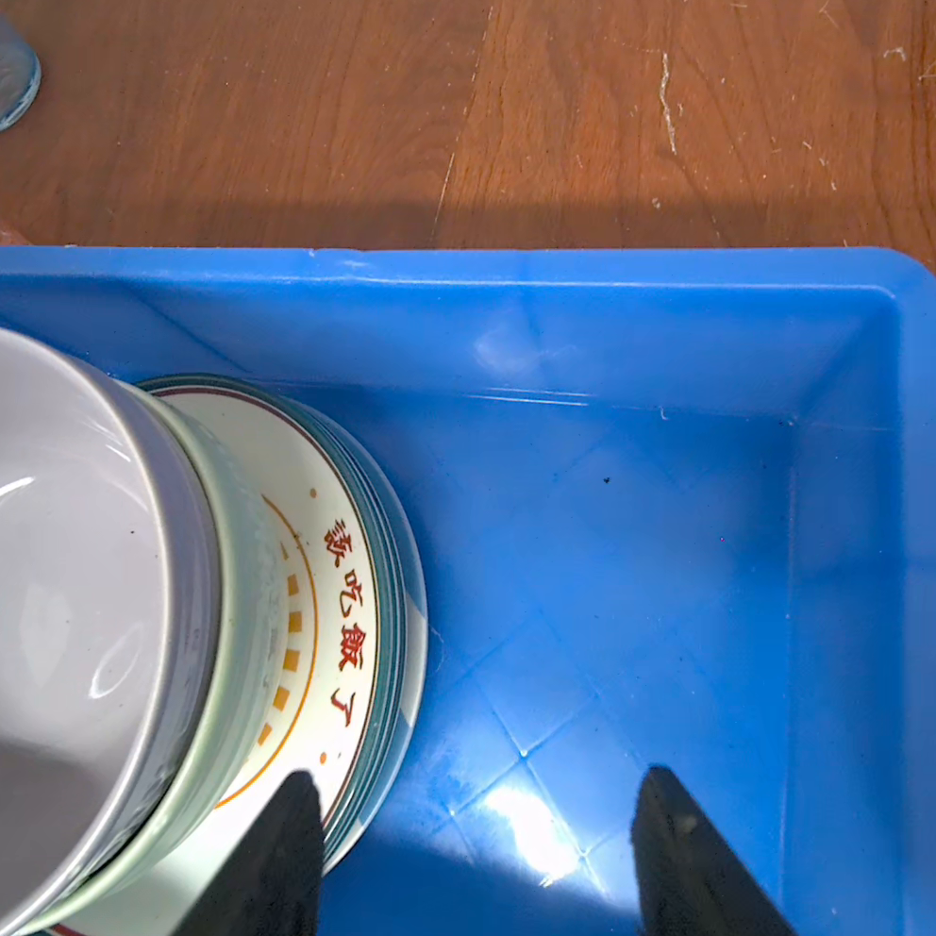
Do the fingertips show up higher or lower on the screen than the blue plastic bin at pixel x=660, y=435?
lower
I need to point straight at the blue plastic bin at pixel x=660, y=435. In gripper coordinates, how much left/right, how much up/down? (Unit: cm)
right: 7.7cm / down: 2.5cm
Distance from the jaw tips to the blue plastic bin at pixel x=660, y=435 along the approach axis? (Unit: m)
0.167m
